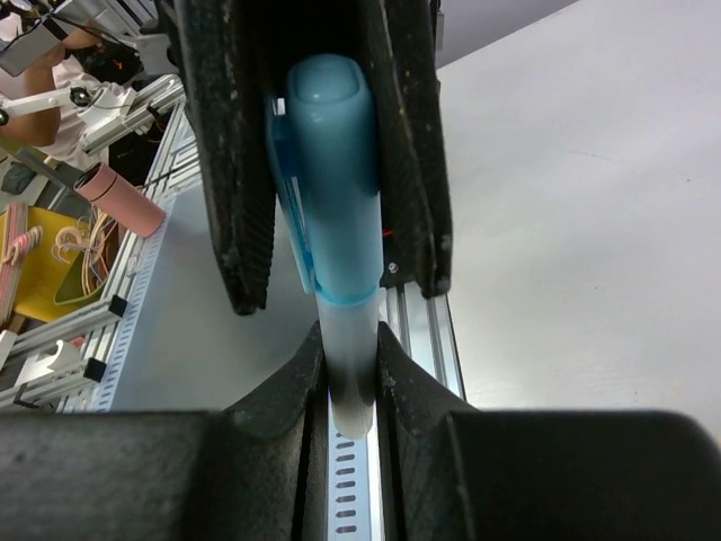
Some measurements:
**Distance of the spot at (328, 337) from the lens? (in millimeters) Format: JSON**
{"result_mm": 110}

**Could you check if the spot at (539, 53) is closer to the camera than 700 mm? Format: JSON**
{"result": true}

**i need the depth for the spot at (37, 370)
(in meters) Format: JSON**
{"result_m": 0.700}

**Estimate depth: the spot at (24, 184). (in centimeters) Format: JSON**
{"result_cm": 429.1}

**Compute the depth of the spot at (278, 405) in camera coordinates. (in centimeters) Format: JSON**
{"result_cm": 8.1}

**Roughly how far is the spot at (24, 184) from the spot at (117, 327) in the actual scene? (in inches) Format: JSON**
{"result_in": 186.5}

